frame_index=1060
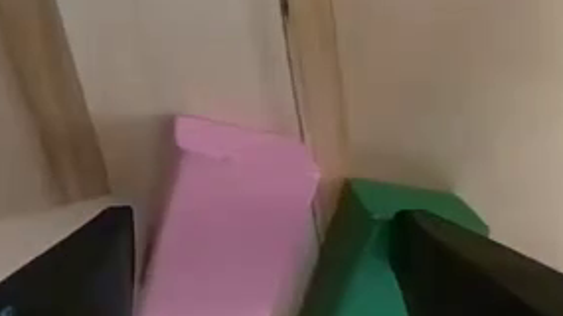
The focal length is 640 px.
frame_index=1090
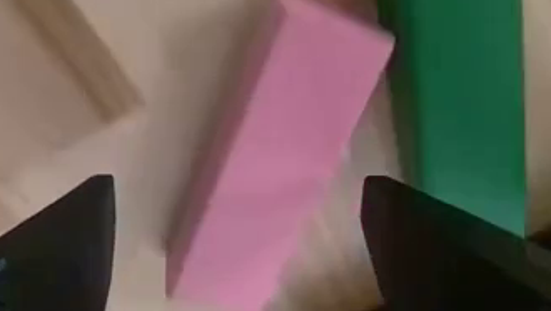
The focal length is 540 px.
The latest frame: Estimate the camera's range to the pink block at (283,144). 12 cm.
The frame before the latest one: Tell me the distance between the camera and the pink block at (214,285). It's about 11 cm away.
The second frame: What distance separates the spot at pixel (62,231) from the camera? About 8 cm.
